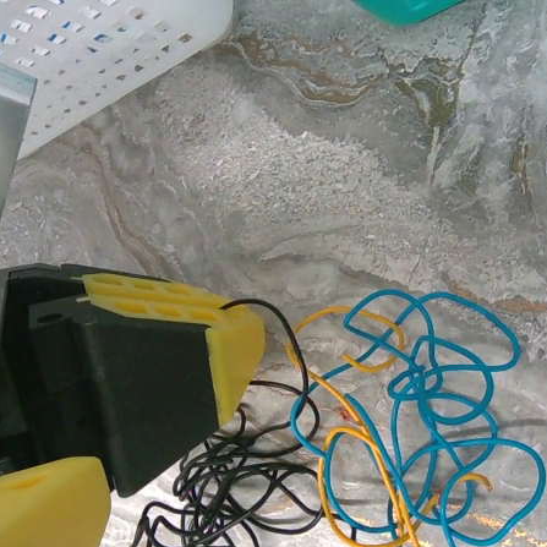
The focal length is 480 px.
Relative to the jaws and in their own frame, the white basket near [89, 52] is 4.1 in left, 3.1 in up and 6.3 in forward.
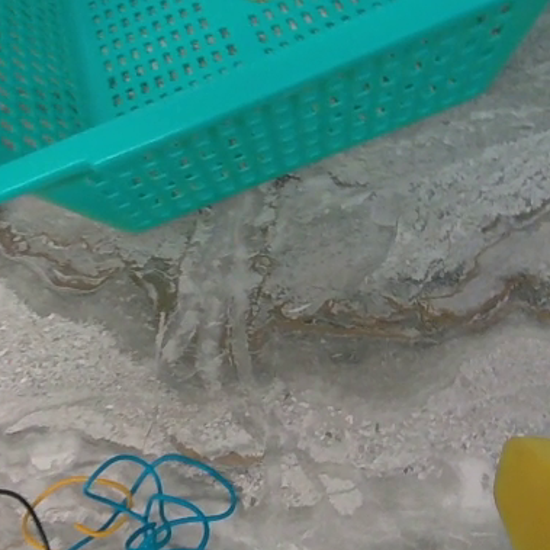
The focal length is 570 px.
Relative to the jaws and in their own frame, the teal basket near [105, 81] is 2.5 in left, 0.9 in up and 11.0 in forward.
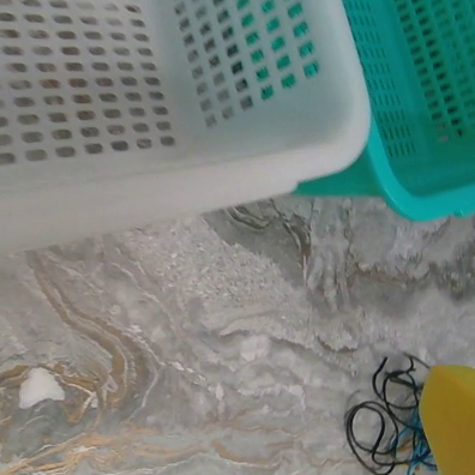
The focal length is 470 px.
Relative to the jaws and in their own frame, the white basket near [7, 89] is 3.6 in left, 1.0 in up and 6.8 in forward.
